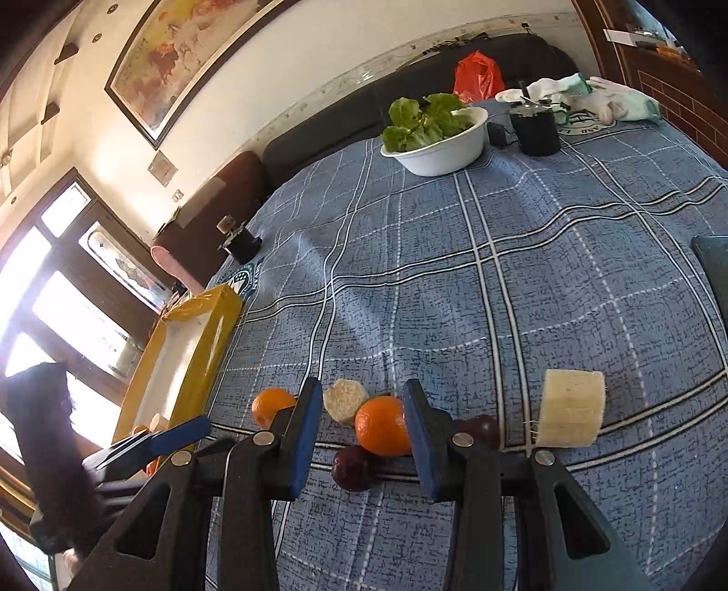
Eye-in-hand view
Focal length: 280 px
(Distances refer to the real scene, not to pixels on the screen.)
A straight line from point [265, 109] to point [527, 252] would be 76.5 in long.
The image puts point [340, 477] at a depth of 5.5 in.
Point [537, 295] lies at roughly 6.3 in from the camera.
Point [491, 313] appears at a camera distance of 6.9 in.
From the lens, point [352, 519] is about 5.4 in away.
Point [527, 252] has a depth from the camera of 7.2 in.
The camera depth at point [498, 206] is 8.8 in.
